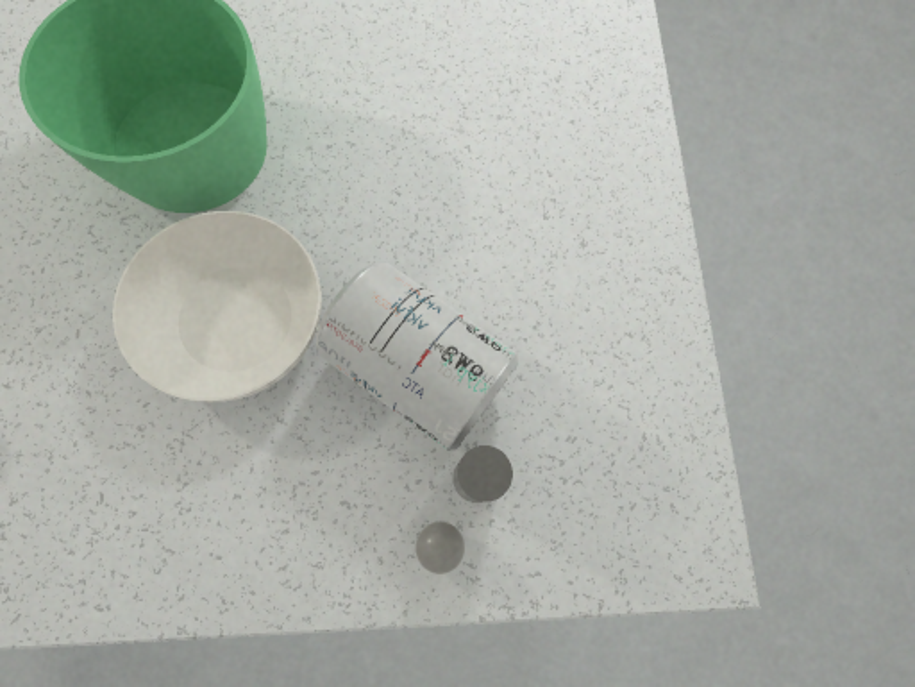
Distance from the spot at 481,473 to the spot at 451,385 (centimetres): 5.2
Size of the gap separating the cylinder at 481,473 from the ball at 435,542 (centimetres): 1.8
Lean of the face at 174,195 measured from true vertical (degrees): 11
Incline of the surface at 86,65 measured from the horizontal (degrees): 81
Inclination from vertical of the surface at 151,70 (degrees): 12
